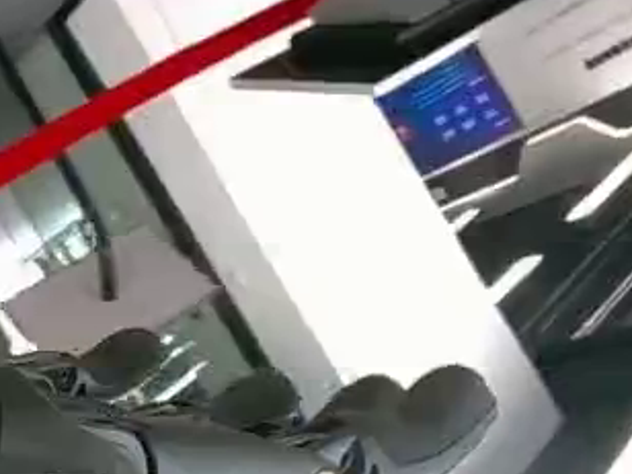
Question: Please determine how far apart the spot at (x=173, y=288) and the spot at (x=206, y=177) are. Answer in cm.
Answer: 189.4 cm

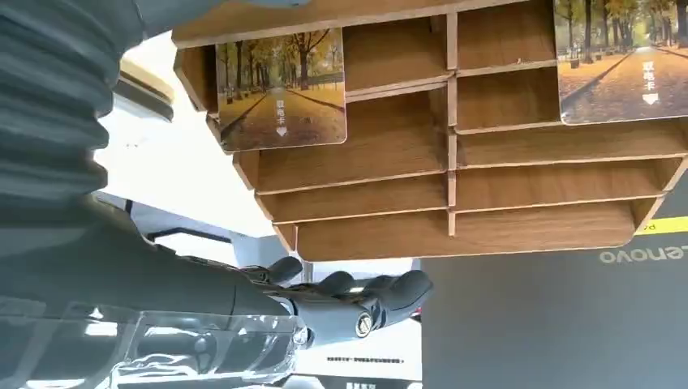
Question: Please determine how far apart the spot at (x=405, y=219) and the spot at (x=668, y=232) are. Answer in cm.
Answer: 22.2 cm

